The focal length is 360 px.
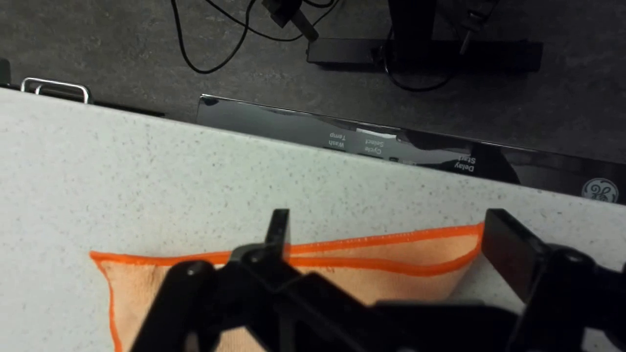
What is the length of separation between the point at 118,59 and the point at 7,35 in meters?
0.59

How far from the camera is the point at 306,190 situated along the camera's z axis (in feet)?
0.77

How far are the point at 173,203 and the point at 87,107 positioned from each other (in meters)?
0.11

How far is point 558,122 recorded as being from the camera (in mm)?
952

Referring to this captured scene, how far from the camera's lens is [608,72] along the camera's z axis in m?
0.91

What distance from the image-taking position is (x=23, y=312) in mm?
310

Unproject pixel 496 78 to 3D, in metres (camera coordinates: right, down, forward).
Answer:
(0.499, -0.271, 0.986)

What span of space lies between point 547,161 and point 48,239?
15.40 inches

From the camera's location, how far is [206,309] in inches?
3.79

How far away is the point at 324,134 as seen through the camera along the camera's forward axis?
0.29 m

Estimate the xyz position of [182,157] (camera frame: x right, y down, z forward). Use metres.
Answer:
(-0.095, -0.014, 0.259)

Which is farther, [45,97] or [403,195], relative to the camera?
[45,97]

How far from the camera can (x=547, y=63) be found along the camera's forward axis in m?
0.95

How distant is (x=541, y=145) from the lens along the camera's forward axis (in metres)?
0.97

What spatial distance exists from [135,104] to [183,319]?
4.720 feet

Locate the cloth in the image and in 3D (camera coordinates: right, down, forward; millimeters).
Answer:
[371,280], at (33, 60, 208)

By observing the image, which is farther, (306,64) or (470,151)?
(306,64)

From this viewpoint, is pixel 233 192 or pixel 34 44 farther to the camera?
pixel 34 44
